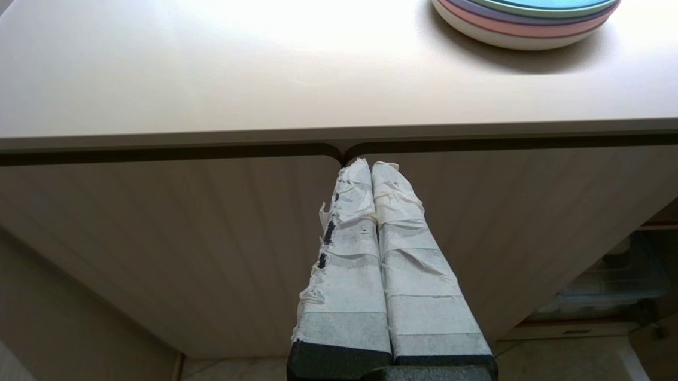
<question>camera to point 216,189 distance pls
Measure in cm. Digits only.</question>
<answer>42.6</answer>
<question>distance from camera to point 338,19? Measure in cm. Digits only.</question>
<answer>45.9</answer>
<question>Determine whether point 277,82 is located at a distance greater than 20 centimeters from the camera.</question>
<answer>Yes.</answer>
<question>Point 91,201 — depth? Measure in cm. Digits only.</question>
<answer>43.6</answer>
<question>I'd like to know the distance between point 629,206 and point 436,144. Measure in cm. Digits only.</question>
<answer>29.8</answer>
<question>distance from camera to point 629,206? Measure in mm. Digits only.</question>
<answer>491</answer>
